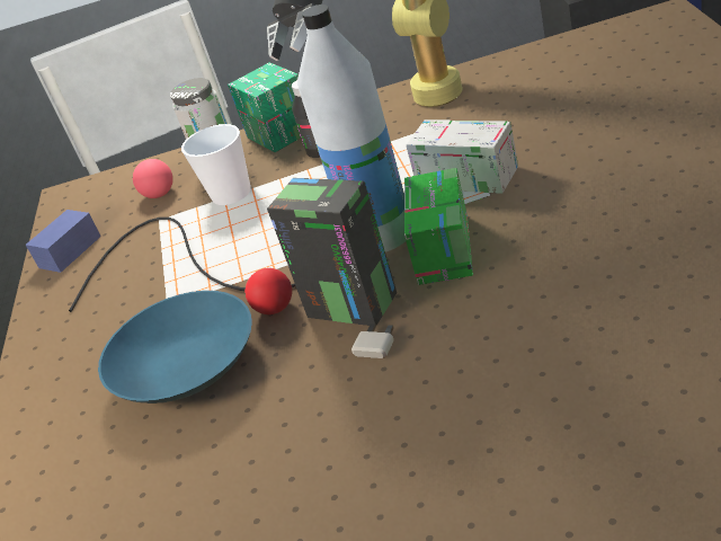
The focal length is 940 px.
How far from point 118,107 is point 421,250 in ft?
5.313

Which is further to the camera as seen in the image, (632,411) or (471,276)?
(471,276)

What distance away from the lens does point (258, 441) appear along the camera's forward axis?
98.6 centimetres

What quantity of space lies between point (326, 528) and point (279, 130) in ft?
2.483

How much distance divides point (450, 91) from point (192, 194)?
0.427 metres

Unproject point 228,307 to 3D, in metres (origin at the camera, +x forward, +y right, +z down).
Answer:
(1.141, -0.160, 0.044)

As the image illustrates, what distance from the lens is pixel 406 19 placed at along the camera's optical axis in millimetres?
1402

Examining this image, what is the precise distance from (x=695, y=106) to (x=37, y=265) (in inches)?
37.72

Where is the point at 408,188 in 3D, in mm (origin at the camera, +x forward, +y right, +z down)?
(1156, 59, -100)

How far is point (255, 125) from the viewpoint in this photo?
148.6 cm

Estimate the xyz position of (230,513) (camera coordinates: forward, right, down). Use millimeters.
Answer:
(918, -126, 236)

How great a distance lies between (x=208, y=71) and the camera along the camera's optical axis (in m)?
2.527

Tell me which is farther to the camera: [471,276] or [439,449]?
[471,276]

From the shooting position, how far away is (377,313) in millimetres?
1085

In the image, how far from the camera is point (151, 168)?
142.1 centimetres

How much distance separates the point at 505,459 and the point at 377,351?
8.18 inches

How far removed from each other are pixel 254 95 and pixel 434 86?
0.276 meters

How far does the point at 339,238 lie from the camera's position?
1.015 meters

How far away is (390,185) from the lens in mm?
1153

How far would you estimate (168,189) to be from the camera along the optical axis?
1444mm
